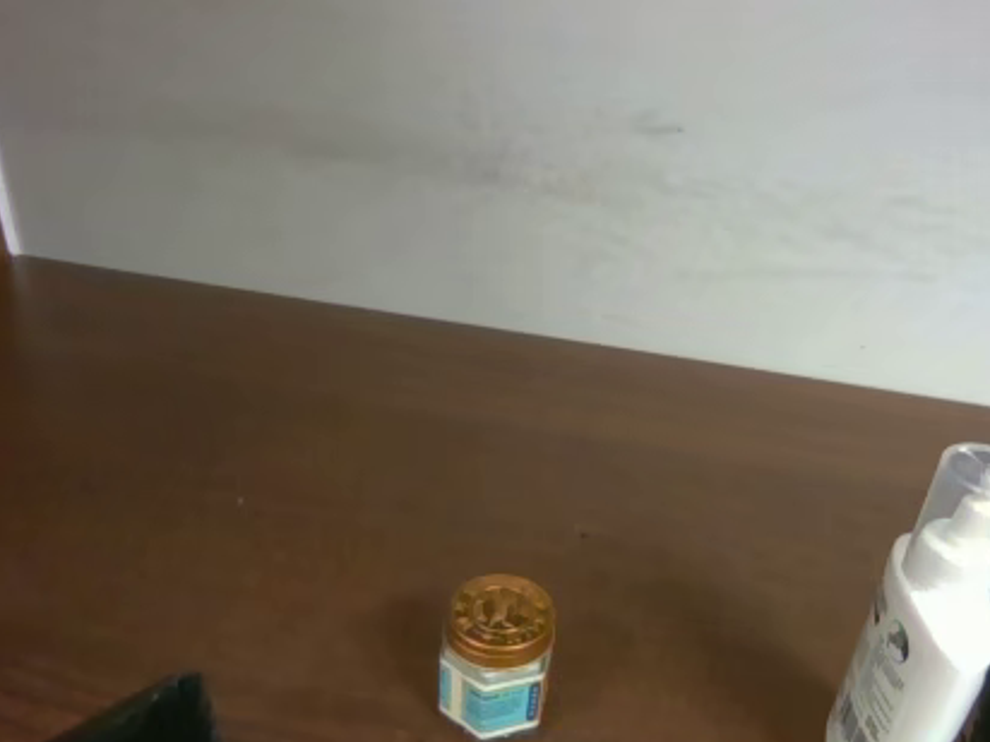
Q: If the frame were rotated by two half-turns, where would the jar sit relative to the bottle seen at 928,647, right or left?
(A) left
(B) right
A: A
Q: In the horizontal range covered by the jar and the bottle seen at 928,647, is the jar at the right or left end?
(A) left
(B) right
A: A
